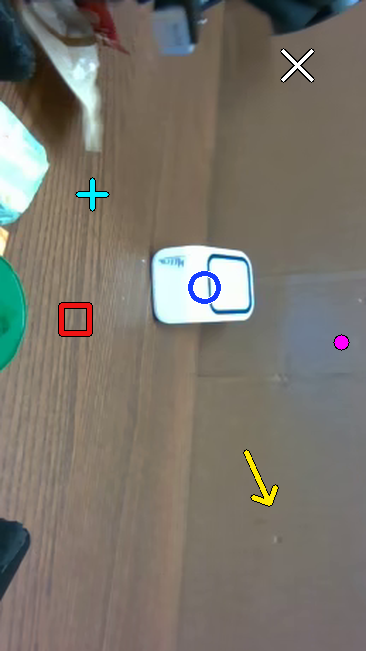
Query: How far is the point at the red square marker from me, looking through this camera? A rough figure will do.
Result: 41 cm
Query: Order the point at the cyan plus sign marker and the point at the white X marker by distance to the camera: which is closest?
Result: The point at the cyan plus sign marker
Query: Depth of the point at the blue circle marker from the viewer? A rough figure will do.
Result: 53 cm
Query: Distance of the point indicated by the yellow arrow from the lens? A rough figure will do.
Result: 56 cm
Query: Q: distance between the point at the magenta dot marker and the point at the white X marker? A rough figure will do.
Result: 52 cm
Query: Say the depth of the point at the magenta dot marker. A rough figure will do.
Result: 59 cm
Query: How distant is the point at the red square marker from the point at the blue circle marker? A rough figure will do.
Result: 17 cm
